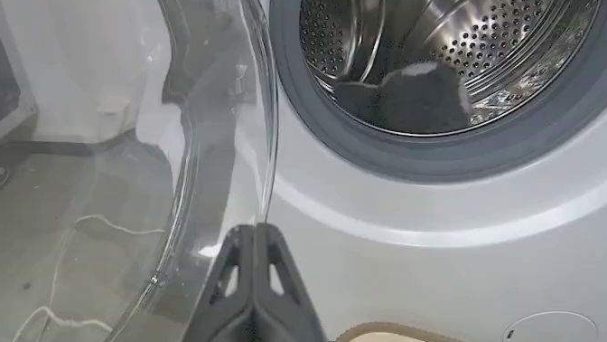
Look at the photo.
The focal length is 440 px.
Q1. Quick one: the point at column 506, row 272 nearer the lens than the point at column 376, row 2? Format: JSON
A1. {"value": true}

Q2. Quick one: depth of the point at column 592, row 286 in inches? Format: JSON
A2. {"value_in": 21.1}

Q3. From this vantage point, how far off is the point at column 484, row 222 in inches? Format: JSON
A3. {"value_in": 20.5}

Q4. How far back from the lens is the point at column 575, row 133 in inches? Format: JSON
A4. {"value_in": 18.2}

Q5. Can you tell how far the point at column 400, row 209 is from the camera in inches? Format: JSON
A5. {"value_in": 20.8}

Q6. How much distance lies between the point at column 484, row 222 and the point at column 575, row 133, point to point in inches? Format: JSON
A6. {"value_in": 5.1}

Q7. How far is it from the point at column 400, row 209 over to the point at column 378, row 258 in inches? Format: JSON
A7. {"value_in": 2.7}

